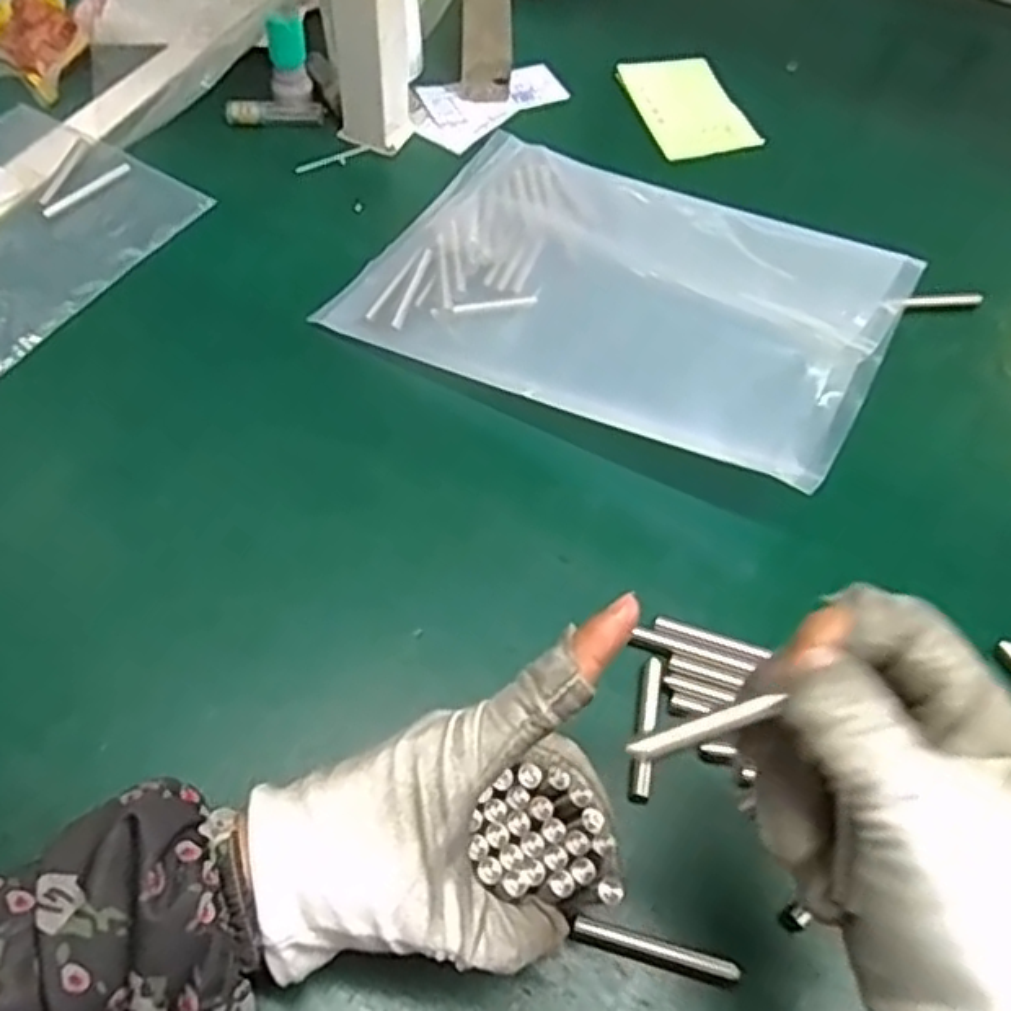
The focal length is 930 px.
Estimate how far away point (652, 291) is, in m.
0.444
